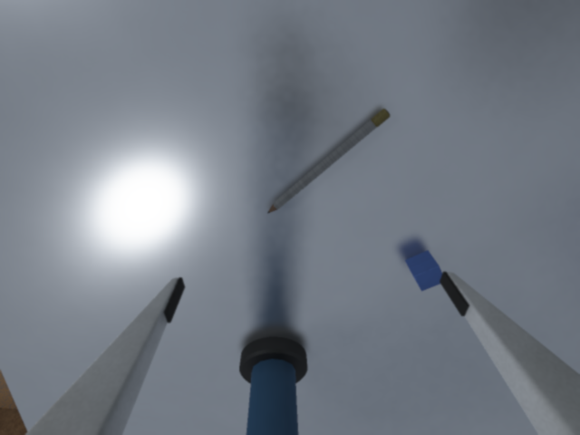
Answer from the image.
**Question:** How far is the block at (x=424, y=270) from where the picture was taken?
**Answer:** 27.4 centimetres

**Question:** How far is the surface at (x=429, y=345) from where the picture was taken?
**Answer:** 37.9 centimetres

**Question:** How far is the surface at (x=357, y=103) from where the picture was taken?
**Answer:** 21.4 centimetres

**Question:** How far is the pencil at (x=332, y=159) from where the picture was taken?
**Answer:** 22.8 centimetres

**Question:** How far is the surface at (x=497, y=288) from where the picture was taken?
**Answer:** 32.4 centimetres

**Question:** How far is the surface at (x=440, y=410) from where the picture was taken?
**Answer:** 47.8 centimetres

